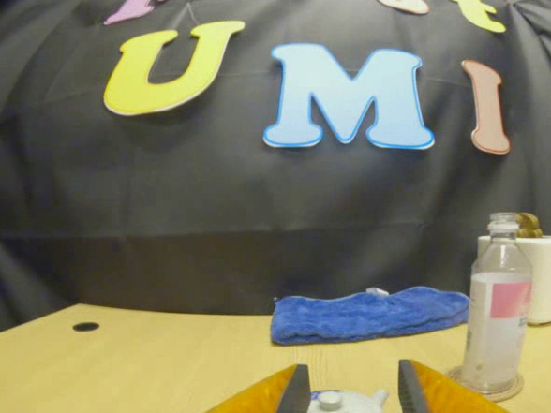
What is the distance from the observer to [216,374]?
0.324 metres

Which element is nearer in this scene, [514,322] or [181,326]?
[514,322]

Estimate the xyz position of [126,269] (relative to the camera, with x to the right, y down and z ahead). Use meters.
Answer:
(-0.358, 0.149, 0.627)

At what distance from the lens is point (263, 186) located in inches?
25.09

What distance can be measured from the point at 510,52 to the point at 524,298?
1.005 m

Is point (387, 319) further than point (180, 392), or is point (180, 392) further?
point (387, 319)

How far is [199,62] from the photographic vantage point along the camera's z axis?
66.3cm

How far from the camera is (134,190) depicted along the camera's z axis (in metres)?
0.638

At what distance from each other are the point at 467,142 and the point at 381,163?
249mm

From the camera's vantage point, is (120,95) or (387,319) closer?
(387,319)

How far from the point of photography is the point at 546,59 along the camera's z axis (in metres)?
0.504

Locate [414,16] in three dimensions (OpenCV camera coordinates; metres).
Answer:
(0.376, -0.712, 0.698)

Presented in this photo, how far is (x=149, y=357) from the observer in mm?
367

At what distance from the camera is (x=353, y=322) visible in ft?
1.484

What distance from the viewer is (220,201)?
25.00 inches

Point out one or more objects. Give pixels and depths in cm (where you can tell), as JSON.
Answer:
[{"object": "clear water bottle", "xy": [498, 304]}, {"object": "table", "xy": [126, 370], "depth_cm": 31.4}, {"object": "round coaster", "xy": [487, 389], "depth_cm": 18.6}, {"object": "folded blue towel", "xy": [367, 314], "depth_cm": 48.2}]

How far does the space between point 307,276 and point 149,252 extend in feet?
1.179

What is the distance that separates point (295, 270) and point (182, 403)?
40.8cm
